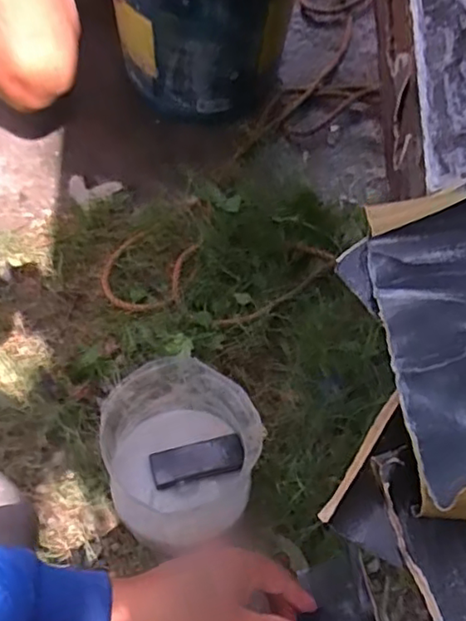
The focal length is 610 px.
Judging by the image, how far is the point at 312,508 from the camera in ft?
2.310

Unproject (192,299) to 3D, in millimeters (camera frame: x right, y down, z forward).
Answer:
(-63, -3, 907)

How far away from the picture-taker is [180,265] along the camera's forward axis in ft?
3.065

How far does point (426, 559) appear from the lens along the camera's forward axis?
0.513 ft

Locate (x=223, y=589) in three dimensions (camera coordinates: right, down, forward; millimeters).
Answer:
(-6, 190, 381)

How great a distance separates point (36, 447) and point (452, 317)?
2.368 feet

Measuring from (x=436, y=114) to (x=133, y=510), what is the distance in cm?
57.2

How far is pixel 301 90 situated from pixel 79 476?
758mm

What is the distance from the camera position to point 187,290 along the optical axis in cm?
91.2

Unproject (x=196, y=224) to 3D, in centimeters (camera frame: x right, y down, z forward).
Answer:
(-5.9, -11.1, 96.1)

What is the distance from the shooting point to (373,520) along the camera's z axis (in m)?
0.163

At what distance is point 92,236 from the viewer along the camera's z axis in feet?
3.270

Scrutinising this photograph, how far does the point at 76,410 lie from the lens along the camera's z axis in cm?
80.7

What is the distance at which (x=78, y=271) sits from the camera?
969 mm

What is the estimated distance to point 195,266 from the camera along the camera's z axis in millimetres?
918
